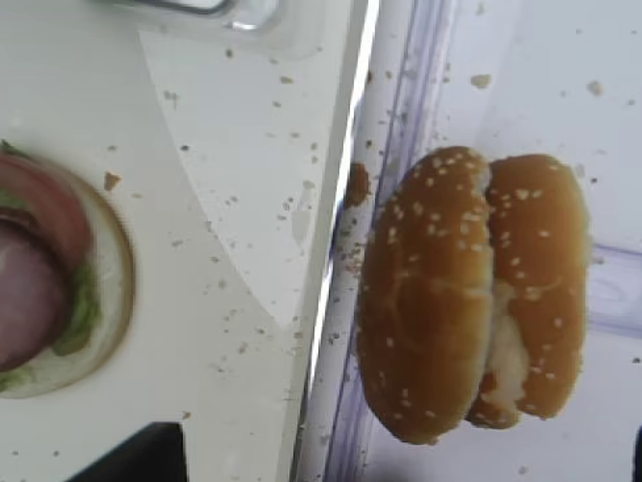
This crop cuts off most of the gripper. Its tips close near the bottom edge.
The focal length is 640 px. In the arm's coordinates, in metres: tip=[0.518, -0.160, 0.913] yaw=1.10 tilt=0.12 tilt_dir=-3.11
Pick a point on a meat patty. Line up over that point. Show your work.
Meat patty: pixel (29, 295)
Going straight down, the gripper lands at: (420, 375)
Error right in the image ≈ -0.135 m
Error up in the image ≈ 0.003 m
Image right, in the arm's axes = (cos(yaw), sin(yaw)) = (cos(1.10), sin(1.10)) = (0.454, 0.891)
Image up, in the arm's axes = (-sin(yaw), cos(yaw)) = (-0.891, 0.454)
Move = error right * image right + error up * image up = -0.135 * (0.454, 0.891) + 0.003 * (-0.891, 0.454) = (-0.064, -0.119) m
Target = tip + move = (0.518, -0.160) + (-0.064, -0.119) = (0.454, -0.279) m
Length of the move = sqrt((-0.064)^2 + (-0.119)^2) = 0.135 m
Lined up before the move (within 0.02 m)? 0.135 >= 0.02, so no
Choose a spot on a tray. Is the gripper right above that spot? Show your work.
Tray: pixel (605, 86)
Going straight down, the gripper lands at: (420, 375)
Error right in the image ≈ 0.063 m
Error up in the image ≈ 0.075 m
Image right, in the arm's axes = (cos(yaw), sin(yaw)) = (cos(1.10), sin(1.10)) = (0.454, 0.891)
Image up, in the arm's axes = (-sin(yaw), cos(yaw)) = (-0.891, 0.454)
Move = error right * image right + error up * image up = 0.063 * (0.454, 0.891) + 0.075 * (-0.891, 0.454) = (-0.038, 0.090) m
Target = tip + move = (0.518, -0.160) + (-0.038, 0.090) = (0.480, -0.070) m
Length of the move = sqrt((-0.038)^2 + 0.090^2) = 0.098 m
Lined up (within 0.02 m)? 0.098 >= 0.02, so no
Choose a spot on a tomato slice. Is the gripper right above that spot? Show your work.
Tomato slice: pixel (55, 207)
Going straight down, the gripper lands at: (420, 375)
Error right in the image ≈ -0.129 m
Error up in the image ≈ 0.032 m
Image right, in the arm's axes = (cos(yaw), sin(yaw)) = (cos(1.10), sin(1.10)) = (0.454, 0.891)
Image up, in the arm's axes = (-sin(yaw), cos(yaw)) = (-0.891, 0.454)
Move = error right * image right + error up * image up = -0.129 * (0.454, 0.891) + 0.032 * (-0.891, 0.454) = (-0.087, -0.100) m
Target = tip + move = (0.518, -0.160) + (-0.087, -0.100) = (0.431, -0.260) m
Length of the move = sqrt((-0.087)^2 + (-0.100)^2) = 0.133 m
Lined up (within 0.02 m)? 0.133 >= 0.02, so no
